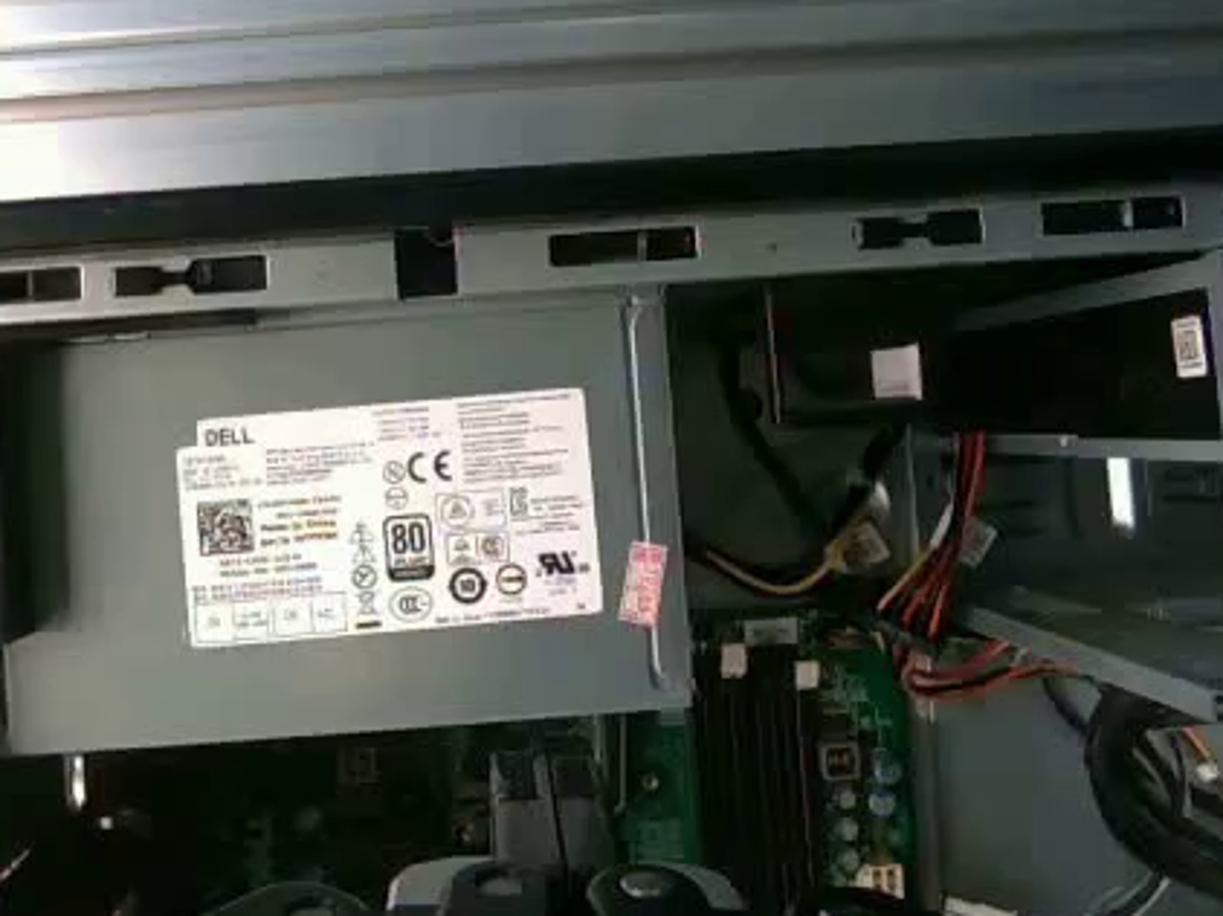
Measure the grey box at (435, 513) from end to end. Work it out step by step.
Real span ~ 12.2 cm
Edges: (25, 543), (672, 497)
Apparent span = sqrt((672 - 25)**2 + (543 - 497)**2) = 649 px
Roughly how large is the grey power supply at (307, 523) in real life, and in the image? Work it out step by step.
Real span ~ 12.2 cm
Edges: (22, 544), (672, 498)
Apparent span = sqrt((672 - 22)**2 + (544 - 498)**2) = 652 px
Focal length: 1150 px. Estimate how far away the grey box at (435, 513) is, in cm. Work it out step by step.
Distance from the camera = focal length * real span / apparent span = 1150 * 12.2 / 649 = 21.6 cm
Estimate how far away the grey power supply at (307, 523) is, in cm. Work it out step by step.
Distance from the camera = focal length * real span / apparent span = 1150 * 12.2 / 652 = 21.5 cm
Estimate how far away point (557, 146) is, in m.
0.380
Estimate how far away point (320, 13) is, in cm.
38.1
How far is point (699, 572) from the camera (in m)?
0.361
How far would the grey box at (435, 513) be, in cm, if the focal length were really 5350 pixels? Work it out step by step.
Distance from the camera = focal length * real span / apparent span = 5350 * 12.2 / 649 = 100.6 cm
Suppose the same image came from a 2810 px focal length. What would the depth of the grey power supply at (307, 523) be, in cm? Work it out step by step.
Distance from the camera = focal length * real span / apparent span = 2810 * 12.2 / 652 = 52.6 cm
